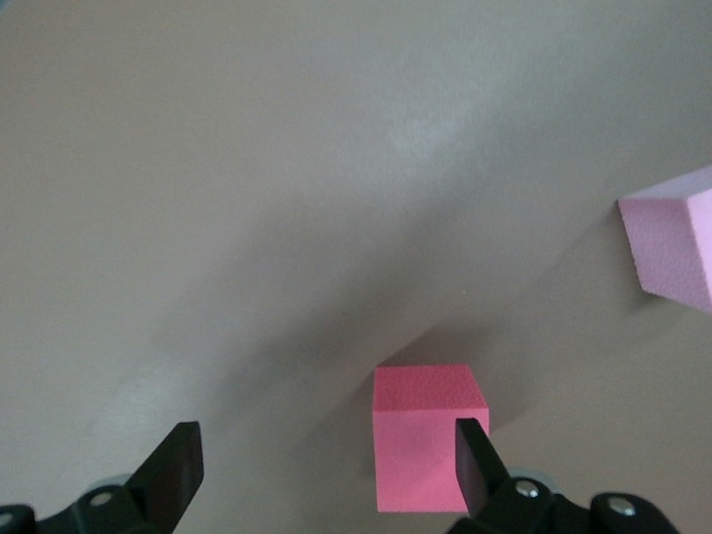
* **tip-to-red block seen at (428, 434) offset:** 46 mm right; 28 mm down; 46 mm forward.
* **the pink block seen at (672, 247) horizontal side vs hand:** Right.
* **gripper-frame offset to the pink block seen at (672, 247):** 173 mm right; 64 mm up; 63 mm forward.
